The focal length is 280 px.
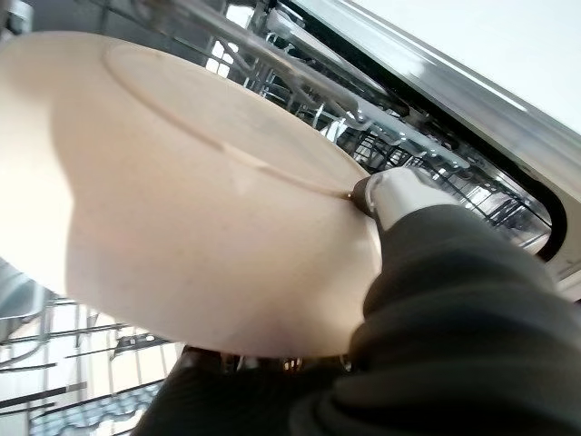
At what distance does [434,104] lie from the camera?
0.783 ft

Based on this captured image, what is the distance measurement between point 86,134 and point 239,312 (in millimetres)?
62

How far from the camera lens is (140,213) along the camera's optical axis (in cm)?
7.1

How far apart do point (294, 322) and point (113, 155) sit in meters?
0.067

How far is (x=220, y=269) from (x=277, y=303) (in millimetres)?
19

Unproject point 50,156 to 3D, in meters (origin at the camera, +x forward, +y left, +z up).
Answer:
(0.070, 0.061, 0.017)

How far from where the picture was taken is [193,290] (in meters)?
0.073

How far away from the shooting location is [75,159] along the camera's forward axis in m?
0.071

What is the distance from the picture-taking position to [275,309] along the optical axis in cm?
8.0

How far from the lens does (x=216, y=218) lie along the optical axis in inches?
3.03

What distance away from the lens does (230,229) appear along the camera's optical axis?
0.255 ft

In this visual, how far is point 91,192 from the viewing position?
71 millimetres

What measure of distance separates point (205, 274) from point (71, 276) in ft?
0.103

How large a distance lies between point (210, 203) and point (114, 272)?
0.029 meters

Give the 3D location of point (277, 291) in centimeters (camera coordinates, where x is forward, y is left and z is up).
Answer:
(8.0, 0.3, -2.0)

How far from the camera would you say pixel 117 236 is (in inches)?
2.78

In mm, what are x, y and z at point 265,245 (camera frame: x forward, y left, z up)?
(81, 7, -7)
